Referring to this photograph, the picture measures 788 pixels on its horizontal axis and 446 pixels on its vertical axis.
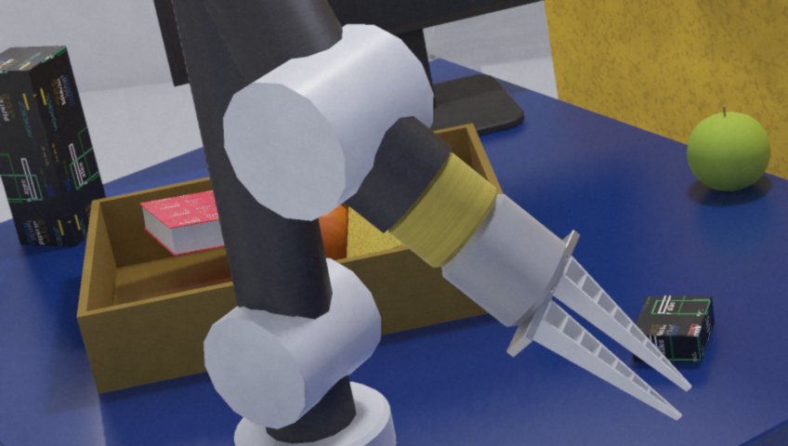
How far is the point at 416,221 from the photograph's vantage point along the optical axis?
109.7 centimetres

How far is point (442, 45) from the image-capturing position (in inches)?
129.20

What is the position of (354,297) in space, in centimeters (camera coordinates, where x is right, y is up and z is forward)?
(-2.9, -5.6, 132.2)

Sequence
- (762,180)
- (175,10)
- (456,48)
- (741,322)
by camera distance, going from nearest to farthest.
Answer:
(175,10) → (741,322) → (762,180) → (456,48)

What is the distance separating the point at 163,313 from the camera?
4.943ft

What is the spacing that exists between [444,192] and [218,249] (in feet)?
2.280

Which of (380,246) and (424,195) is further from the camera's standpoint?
(380,246)

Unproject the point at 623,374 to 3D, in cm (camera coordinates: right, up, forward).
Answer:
(14.5, -9.6, 112.3)

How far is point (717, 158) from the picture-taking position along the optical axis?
164.0cm

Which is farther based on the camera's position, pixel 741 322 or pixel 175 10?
pixel 741 322

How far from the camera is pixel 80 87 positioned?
4900 mm

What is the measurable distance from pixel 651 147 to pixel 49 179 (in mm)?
613

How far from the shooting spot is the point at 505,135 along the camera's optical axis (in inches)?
75.08

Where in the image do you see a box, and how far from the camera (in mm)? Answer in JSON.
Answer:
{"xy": [45, 148], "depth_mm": 1791}

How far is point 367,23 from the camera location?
1928 millimetres

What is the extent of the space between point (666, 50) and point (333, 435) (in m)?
0.895

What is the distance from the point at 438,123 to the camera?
1947 mm

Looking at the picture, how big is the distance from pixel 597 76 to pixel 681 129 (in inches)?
6.28
